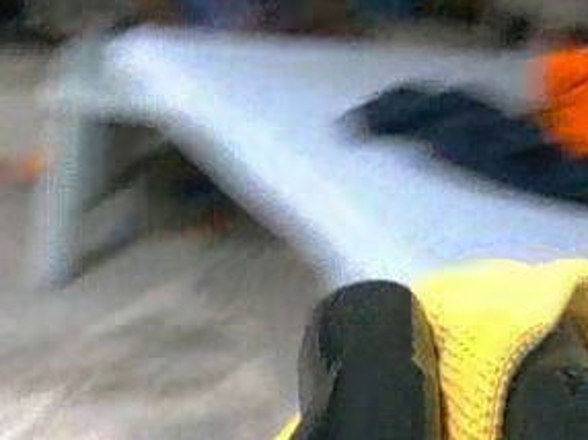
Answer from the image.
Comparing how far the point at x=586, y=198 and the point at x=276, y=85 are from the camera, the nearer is the point at x=586, y=198.
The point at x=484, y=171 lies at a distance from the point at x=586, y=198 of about 4in.
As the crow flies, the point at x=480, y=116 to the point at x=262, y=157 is 10in.
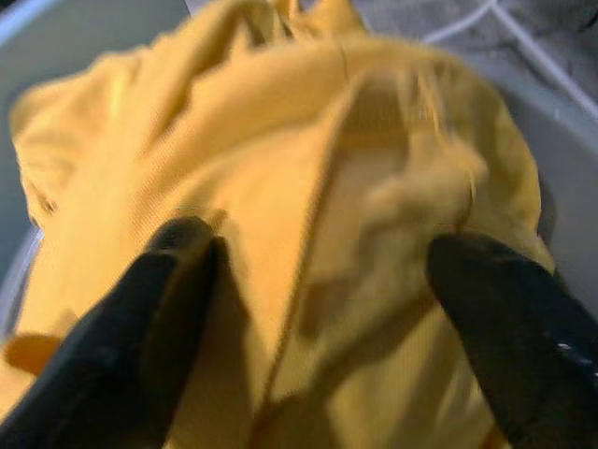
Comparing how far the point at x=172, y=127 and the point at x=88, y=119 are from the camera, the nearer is the point at x=172, y=127.
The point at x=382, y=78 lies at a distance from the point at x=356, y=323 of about 3in.
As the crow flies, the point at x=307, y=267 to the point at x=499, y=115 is 6in.
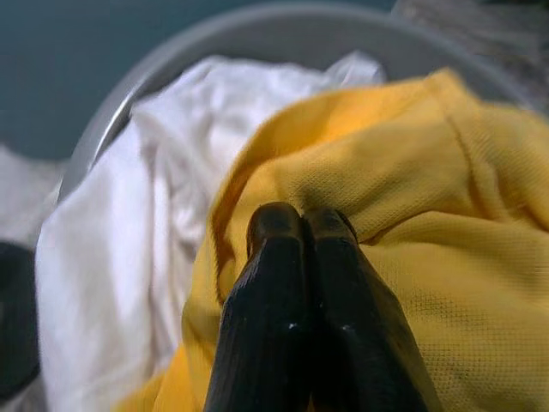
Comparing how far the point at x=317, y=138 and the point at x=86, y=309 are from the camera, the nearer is the point at x=86, y=309.
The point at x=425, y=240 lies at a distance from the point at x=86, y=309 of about 4in.
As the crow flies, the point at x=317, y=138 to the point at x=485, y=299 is 3in.
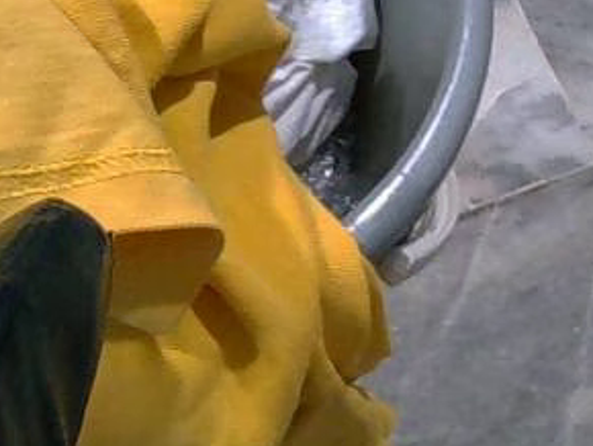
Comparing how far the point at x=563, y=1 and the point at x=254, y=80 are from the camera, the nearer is the point at x=254, y=80.
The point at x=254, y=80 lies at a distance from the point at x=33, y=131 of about 4in.
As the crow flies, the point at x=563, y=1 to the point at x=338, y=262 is 37in.
